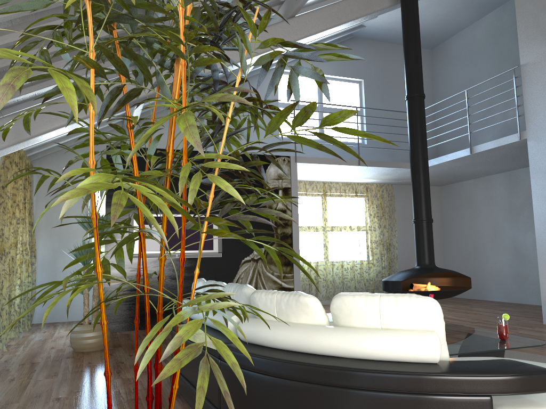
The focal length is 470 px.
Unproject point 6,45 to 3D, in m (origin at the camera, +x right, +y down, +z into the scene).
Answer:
(-2.23, -1.34, 3.96)

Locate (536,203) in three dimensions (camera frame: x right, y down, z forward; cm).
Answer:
(353, -2, 632)

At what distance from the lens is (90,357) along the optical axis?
187 inches

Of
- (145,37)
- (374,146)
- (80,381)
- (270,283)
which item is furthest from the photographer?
(374,146)

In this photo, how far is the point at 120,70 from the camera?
1221 mm

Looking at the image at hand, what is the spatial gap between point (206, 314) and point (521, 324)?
596 centimetres

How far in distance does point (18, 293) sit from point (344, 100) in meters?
13.4

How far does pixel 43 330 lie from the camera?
6807 millimetres

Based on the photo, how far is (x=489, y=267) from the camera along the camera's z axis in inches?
373

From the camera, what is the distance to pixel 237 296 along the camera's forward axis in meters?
2.70

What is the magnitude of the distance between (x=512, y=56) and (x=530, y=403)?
8882 mm

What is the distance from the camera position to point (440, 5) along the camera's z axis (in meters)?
9.23

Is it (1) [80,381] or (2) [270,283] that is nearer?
(1) [80,381]

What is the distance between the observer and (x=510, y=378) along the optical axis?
1.72m

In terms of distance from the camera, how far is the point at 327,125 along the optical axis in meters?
1.09

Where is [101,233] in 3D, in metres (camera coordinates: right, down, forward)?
(-0.52, 0.09, 1.43)

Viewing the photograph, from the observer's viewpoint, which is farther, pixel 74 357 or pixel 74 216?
pixel 74 357

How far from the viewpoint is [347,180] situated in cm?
971

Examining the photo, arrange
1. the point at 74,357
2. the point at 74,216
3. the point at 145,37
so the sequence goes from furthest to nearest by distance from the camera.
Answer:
the point at 74,357 → the point at 145,37 → the point at 74,216

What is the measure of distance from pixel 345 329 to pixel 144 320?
17.1 feet

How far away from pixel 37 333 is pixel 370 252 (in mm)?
16084

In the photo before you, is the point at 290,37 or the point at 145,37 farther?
the point at 290,37

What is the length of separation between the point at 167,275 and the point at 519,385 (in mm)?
5653
